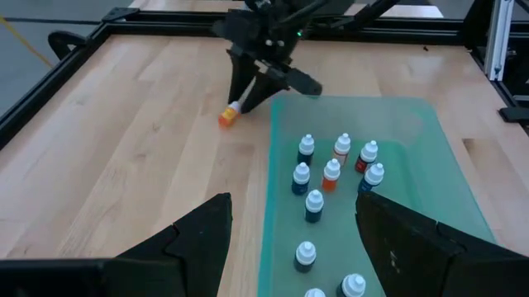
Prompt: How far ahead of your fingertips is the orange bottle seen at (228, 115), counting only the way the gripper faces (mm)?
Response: 278 millimetres

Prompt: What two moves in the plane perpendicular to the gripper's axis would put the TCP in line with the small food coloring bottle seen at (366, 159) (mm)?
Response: Right: 104 millimetres, down: 59 millimetres

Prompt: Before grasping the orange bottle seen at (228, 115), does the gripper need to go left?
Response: Yes

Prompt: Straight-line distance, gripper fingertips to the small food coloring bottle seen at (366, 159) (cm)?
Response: 22.4 centimetres

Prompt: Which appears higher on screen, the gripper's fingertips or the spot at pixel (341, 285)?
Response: The gripper's fingertips

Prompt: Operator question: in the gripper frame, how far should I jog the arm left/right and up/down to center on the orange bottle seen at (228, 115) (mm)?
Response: Left: 65 millimetres, down: 27 millimetres

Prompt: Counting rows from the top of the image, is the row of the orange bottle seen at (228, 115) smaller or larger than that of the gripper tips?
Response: Smaller

